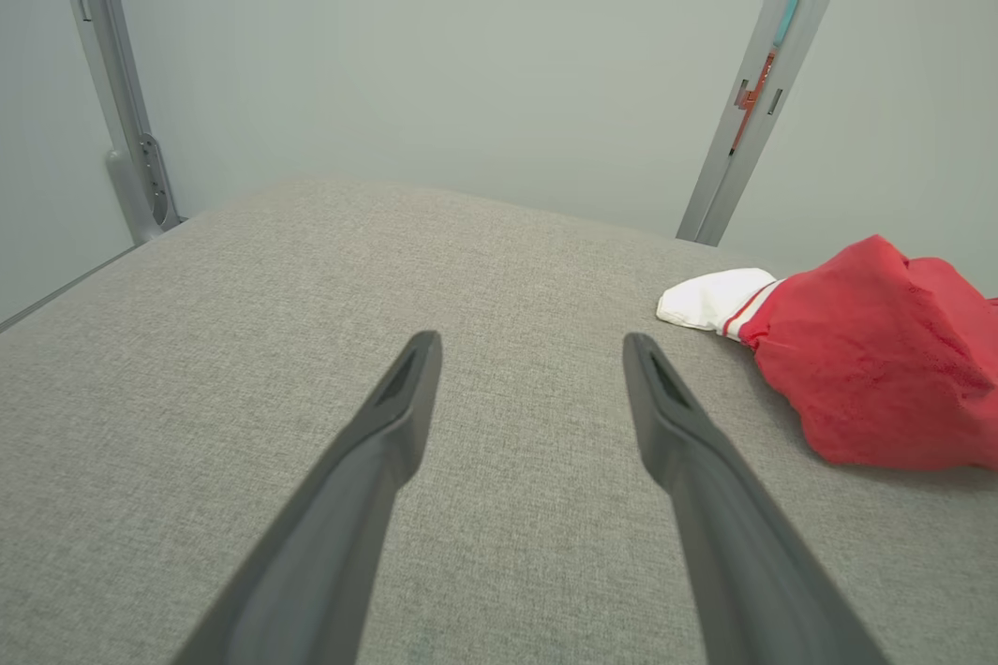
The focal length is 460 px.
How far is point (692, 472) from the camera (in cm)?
7.3
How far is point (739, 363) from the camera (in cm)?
29.5
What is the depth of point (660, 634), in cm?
17.2
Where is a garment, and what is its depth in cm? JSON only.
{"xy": [894, 366], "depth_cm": 21.9}
